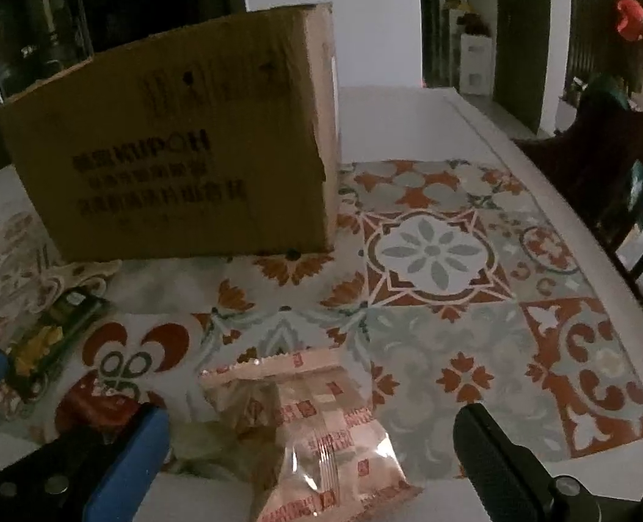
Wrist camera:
Prompt: How far away from the viewer does the spot at pixel (420,360) sit, in cm?
Response: 17.6

Prompt: How far away from the viewer does the spot at pixel (83,209) sit, in cm?
Response: 23.0

Prompt: How far away from the viewer does the spot at pixel (69,298) sit, in cm?
Response: 22.0

